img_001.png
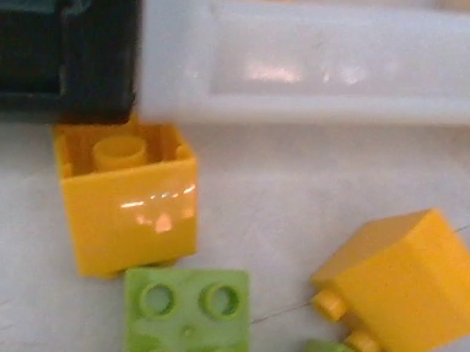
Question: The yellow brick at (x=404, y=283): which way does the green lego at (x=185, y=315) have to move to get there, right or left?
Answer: right

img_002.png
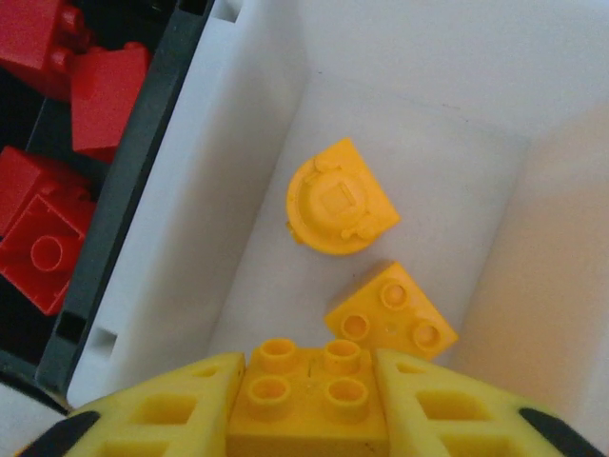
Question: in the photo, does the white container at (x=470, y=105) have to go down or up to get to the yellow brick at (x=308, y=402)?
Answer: down

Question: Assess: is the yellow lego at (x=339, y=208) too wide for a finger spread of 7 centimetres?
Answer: no

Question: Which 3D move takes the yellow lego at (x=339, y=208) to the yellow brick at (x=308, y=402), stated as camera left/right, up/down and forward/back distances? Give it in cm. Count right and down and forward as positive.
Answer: -1.1, 4.1, -4.2

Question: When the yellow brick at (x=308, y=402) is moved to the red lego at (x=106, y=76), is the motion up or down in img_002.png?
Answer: up

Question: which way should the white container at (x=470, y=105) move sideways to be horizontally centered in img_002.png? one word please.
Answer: left

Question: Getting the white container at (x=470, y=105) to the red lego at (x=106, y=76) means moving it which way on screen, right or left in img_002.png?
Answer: left

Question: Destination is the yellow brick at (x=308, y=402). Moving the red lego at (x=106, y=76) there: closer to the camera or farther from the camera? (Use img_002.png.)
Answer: closer

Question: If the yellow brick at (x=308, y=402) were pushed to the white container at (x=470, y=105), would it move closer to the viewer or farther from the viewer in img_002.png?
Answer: farther

